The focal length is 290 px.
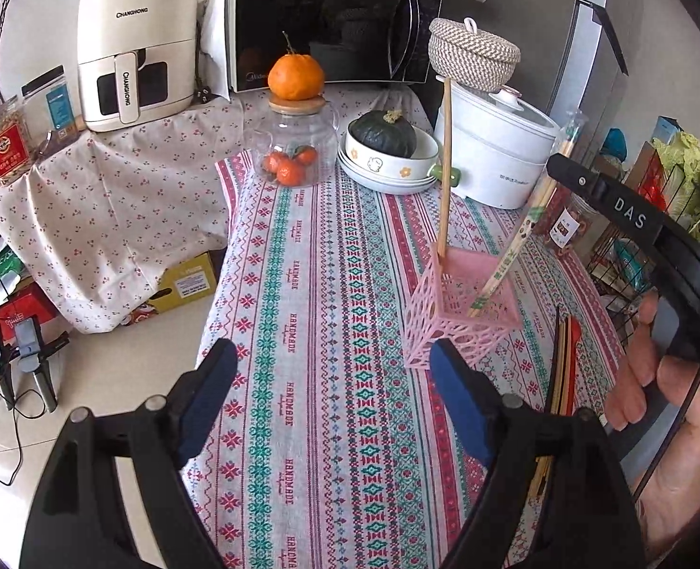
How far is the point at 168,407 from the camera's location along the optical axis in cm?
6.7

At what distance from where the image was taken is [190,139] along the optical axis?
42.5cm

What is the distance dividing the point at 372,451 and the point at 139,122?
575mm

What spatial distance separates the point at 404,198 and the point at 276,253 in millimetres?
227

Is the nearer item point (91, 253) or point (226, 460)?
point (226, 460)

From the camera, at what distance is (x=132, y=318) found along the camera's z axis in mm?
542

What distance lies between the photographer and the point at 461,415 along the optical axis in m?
0.085

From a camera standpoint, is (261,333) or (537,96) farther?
(537,96)

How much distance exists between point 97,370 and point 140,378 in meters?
0.128

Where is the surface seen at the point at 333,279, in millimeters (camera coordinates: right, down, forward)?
(-18, -6, 326)

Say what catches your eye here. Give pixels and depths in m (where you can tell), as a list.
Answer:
- single wooden chopstick (445,172)
- striped tablecloth (325,300): 0.307 m
- pink lattice basket (459,321): 0.196 m

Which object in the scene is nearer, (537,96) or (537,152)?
(537,152)

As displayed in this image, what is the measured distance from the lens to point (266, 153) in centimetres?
38.2

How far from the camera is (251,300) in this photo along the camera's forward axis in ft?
0.958

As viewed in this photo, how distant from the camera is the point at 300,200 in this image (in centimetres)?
40.2

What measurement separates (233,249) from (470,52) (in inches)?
18.38

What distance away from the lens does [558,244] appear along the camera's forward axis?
0.405 metres

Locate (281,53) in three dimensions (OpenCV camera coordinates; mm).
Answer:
(-108, -379, 362)
